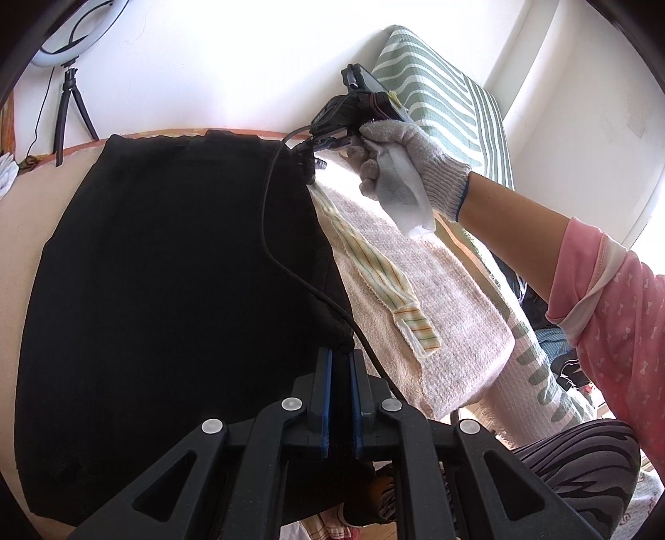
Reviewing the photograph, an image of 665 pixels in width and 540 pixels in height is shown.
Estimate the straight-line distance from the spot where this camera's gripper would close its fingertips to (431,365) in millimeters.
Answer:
119

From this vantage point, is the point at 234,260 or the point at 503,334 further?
the point at 503,334

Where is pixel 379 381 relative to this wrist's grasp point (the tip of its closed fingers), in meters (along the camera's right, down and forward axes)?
(0.017, 0.002, -0.037)

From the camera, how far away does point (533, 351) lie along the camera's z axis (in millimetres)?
294

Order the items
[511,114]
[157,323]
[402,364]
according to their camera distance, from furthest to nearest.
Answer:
[511,114], [402,364], [157,323]

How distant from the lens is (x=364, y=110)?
0.227 m

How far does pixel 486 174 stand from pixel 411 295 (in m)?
0.614

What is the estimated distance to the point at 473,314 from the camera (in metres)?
0.286

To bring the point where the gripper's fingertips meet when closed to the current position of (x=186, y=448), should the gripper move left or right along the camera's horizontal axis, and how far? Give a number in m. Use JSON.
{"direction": "left", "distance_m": 0.042}

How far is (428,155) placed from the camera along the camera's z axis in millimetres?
217

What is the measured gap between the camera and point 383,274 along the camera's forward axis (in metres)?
0.254

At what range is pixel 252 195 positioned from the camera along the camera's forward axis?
0.262 meters

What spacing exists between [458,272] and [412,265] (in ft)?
0.256

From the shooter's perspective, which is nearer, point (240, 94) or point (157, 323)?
point (157, 323)

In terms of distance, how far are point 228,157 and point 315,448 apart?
37.3 centimetres

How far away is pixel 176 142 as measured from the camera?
0.308 meters

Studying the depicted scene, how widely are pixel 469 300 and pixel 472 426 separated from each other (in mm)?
274

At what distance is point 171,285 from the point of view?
0.524 ft

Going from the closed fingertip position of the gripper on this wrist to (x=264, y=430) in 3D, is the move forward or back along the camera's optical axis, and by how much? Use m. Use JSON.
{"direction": "back", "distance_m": 0.067}

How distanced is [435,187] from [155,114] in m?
0.569

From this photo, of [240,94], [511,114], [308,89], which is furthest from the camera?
[511,114]

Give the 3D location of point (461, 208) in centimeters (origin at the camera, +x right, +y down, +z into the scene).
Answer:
(12.5, -7.8, 22.4)

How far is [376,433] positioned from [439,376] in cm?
15.9

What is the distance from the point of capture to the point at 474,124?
0.545 meters

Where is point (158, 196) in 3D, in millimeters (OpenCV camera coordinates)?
(-191, -98, 215)

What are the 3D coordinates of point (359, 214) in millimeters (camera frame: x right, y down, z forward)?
(33, -100, 344)

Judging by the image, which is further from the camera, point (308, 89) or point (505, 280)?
point (308, 89)
